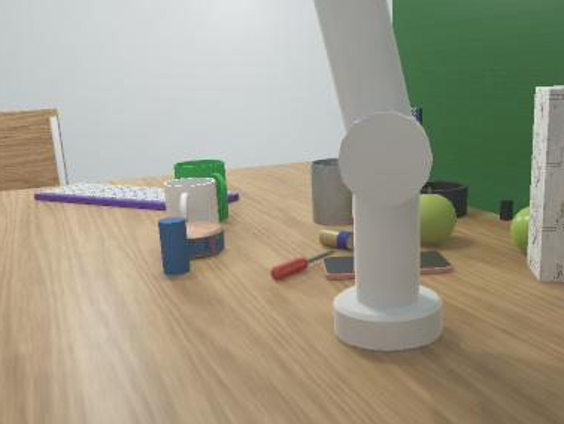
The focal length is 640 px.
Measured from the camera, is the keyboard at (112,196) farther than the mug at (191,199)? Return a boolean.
True
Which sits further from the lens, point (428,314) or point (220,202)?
Point (220,202)
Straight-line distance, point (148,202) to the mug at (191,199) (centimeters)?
Approx. 27.2 cm
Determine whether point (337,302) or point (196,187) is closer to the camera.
Point (337,302)
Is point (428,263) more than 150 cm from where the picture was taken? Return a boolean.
False
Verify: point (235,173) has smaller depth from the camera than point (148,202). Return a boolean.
False
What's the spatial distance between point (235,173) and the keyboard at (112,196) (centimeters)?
Approx. 39.6 cm
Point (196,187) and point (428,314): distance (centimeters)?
Approx. 52.5 cm
